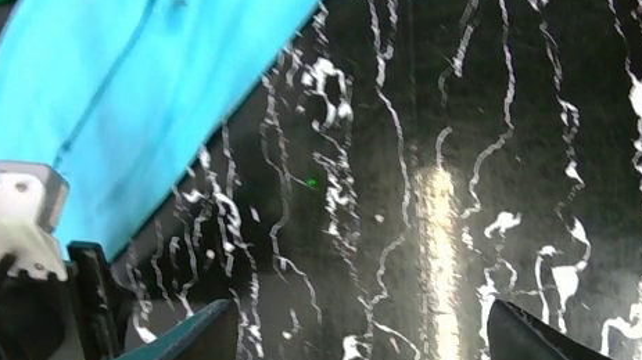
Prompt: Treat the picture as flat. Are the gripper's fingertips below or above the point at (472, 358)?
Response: above

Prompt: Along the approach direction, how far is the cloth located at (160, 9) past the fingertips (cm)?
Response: around 30.0cm

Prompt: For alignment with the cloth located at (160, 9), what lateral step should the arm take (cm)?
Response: left by 14.7cm

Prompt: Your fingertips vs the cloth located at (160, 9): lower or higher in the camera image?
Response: lower

